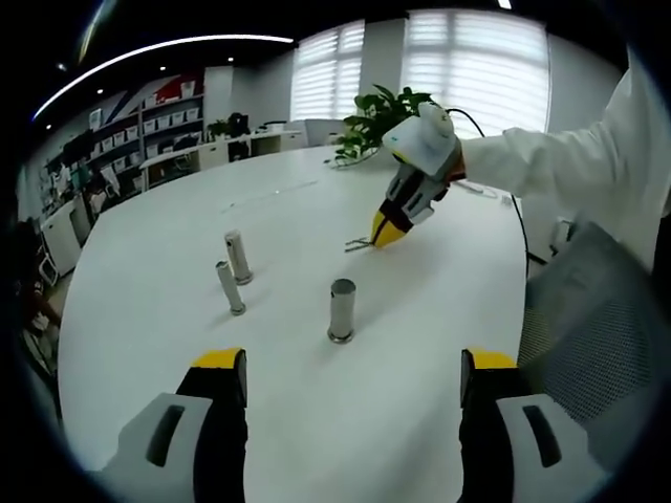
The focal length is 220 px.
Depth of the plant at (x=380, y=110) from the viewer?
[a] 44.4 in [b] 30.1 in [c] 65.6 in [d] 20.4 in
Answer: b
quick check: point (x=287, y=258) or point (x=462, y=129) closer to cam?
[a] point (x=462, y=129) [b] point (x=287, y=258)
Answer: b
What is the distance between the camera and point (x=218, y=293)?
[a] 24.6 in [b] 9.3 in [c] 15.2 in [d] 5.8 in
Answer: b
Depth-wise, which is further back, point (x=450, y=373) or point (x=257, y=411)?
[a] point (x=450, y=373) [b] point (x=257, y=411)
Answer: a
